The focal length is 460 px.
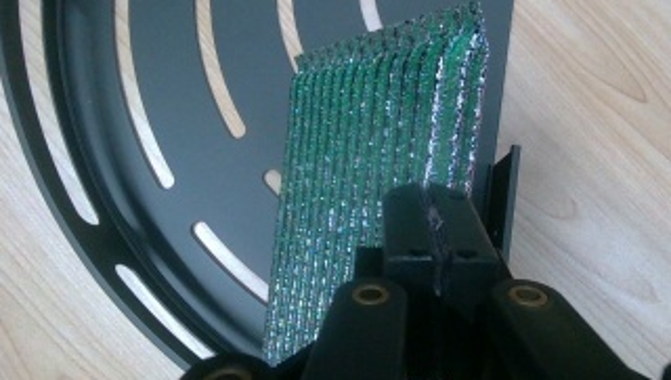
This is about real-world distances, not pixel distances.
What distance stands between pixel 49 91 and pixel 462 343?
9.26 inches

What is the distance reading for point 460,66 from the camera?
108 mm

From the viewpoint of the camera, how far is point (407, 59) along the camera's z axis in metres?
0.124

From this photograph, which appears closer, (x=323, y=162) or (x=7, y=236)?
(x=323, y=162)

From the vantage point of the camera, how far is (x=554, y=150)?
0.204 m

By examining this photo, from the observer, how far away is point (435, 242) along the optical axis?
0.278 feet

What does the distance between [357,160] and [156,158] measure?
4.62 inches

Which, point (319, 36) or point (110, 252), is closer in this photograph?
point (110, 252)

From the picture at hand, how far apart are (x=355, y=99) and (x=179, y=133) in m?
0.107

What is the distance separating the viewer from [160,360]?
0.684 feet

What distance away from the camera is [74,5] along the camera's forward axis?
23.4cm

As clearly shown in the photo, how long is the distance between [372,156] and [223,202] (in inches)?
3.95

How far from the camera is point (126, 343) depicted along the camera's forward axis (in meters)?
0.211

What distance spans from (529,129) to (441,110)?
115mm

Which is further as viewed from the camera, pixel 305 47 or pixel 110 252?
pixel 305 47

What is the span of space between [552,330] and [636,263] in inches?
6.65

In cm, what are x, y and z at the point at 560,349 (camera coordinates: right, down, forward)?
(3.0, 2.1, 5.7)

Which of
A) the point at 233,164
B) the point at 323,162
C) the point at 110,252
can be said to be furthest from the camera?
the point at 233,164

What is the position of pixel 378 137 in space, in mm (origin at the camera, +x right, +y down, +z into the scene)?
(13, -15, 135)

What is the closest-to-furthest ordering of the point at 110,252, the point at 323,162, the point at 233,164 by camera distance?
the point at 323,162 < the point at 110,252 < the point at 233,164

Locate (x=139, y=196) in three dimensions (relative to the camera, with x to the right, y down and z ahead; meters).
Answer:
(-0.089, 0.003, 0.218)

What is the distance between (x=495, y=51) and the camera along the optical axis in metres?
0.212

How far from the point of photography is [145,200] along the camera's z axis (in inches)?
8.57
